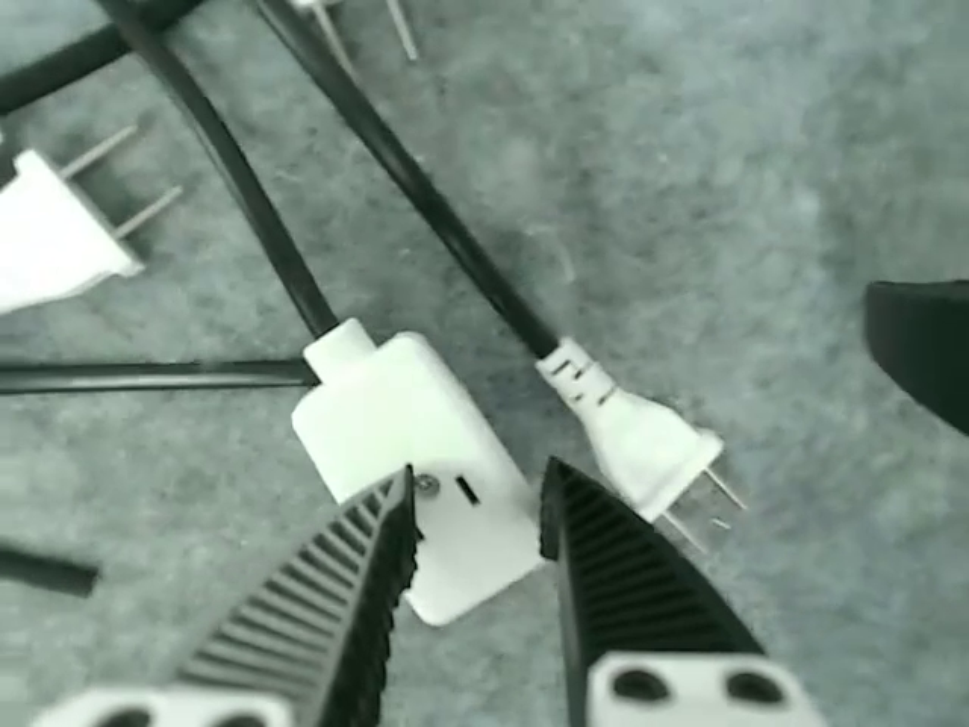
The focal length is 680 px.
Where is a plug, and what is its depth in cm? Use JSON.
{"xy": [651, 453], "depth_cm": 13.7}
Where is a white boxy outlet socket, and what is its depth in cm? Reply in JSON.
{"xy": [388, 408], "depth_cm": 12.2}
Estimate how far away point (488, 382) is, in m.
0.141
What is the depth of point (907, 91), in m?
0.152
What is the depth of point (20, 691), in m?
0.131
